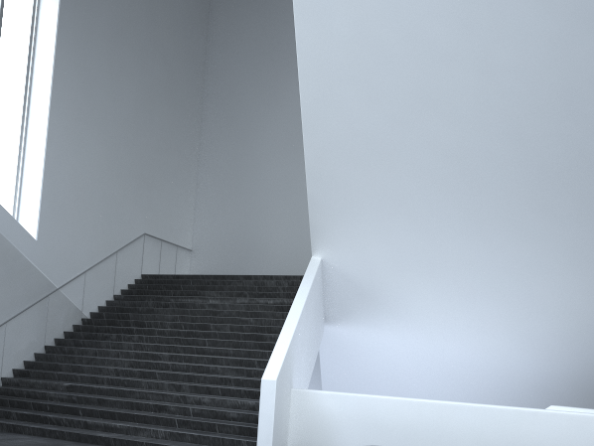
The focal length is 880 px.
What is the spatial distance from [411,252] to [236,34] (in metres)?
13.1

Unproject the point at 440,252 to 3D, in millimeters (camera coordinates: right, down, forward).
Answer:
(2639, 551, 16168)

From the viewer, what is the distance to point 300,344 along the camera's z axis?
1531 centimetres

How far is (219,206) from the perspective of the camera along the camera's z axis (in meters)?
26.6

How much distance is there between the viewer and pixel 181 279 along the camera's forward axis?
22.9 meters

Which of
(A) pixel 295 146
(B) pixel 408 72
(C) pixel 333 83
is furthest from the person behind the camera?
(A) pixel 295 146

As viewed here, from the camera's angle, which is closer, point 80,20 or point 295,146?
point 80,20

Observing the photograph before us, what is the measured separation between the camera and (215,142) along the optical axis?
2712cm

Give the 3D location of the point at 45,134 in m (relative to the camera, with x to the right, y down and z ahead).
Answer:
(-5.37, -1.88, 18.96)

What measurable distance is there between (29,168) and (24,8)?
3436 mm

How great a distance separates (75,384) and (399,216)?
6774 millimetres

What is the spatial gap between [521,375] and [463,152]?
5508 mm

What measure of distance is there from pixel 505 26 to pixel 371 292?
7.48 meters

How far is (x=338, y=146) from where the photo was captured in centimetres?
1577

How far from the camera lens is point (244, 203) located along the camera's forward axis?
85.8 feet

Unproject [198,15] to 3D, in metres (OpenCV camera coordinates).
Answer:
(-3.00, -6.29, 27.12)

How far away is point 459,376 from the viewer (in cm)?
1856

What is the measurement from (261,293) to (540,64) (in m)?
9.71

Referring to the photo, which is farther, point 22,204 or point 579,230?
point 22,204

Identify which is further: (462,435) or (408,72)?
(408,72)

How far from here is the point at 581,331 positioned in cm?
1545

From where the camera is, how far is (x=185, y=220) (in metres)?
26.4

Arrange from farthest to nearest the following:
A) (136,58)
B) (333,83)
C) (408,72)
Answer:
(136,58) → (333,83) → (408,72)
